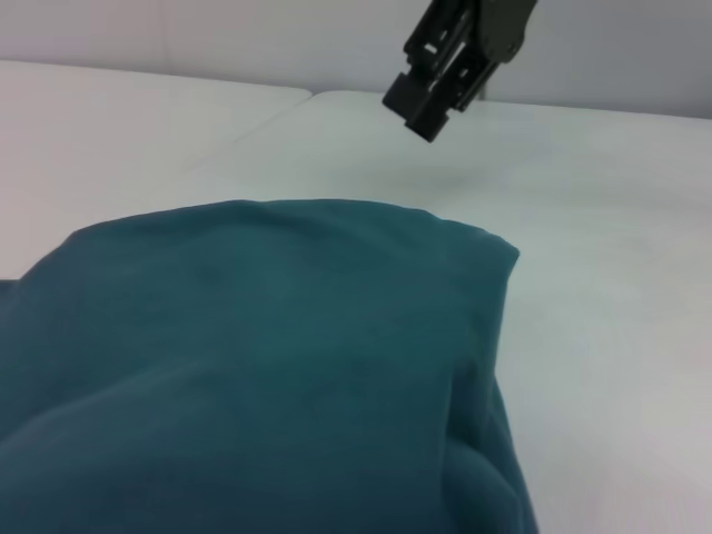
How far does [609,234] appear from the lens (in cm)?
41.9

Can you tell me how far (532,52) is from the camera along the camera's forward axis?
2.093 feet

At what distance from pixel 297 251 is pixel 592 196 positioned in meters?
0.257

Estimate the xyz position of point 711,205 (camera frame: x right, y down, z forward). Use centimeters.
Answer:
(23.8, -4.4, 44.9)

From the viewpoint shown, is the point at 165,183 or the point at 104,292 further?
the point at 165,183

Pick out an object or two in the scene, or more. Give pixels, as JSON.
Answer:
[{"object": "shirt", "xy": [257, 368]}]

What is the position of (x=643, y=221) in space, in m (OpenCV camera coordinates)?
(0.186, -0.032, 0.431)

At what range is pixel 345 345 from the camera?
0.233m

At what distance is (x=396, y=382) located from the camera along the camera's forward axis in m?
0.214

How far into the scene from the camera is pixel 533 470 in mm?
254

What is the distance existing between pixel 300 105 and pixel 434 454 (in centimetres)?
54.7

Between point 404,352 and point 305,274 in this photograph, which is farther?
point 305,274

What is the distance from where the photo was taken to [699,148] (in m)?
0.542

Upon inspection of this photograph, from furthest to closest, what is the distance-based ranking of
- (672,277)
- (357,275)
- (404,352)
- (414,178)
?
(414,178), (672,277), (357,275), (404,352)

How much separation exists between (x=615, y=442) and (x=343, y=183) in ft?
0.966

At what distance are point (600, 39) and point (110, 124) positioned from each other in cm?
45.3

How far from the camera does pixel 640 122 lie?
0.603 m

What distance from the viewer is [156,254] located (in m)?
0.312
